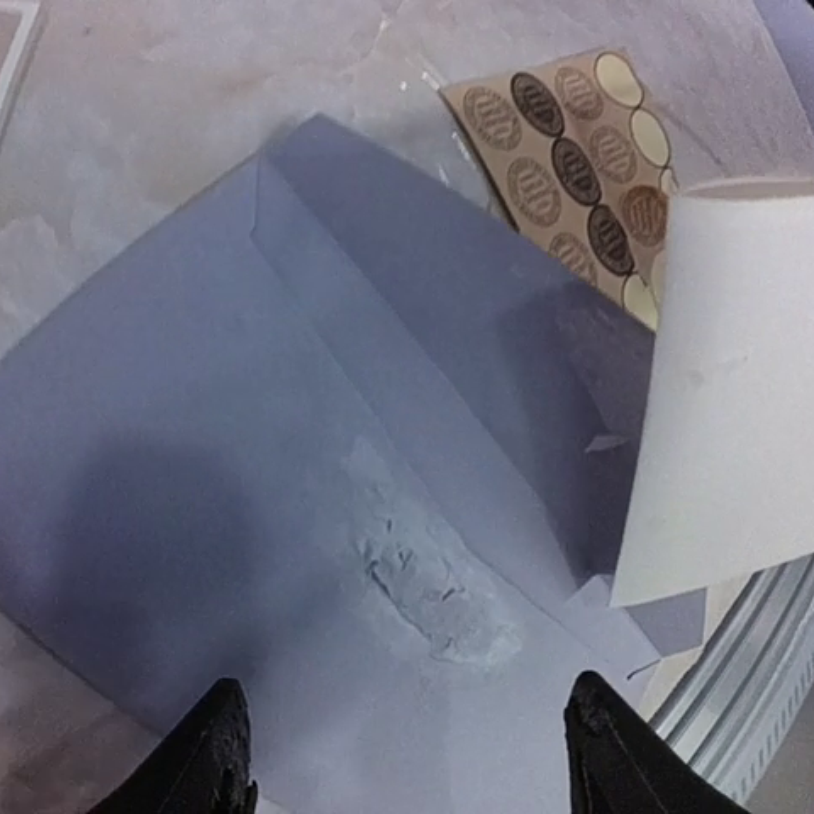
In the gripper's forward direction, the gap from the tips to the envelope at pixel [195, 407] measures 0.047 meters.
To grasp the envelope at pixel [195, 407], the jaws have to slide left.
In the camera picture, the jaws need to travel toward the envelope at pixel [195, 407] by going up.
